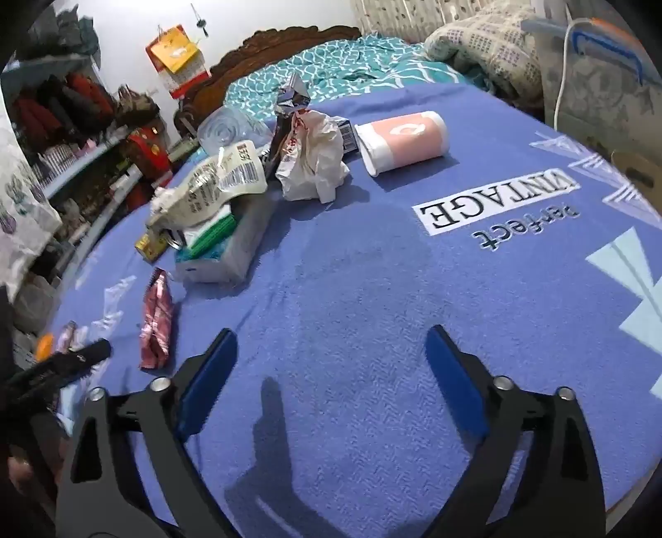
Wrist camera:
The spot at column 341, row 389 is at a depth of 12 centimeters.
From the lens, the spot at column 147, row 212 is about 48 centimeters away.
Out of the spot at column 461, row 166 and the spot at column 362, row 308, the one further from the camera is the spot at column 461, row 166.
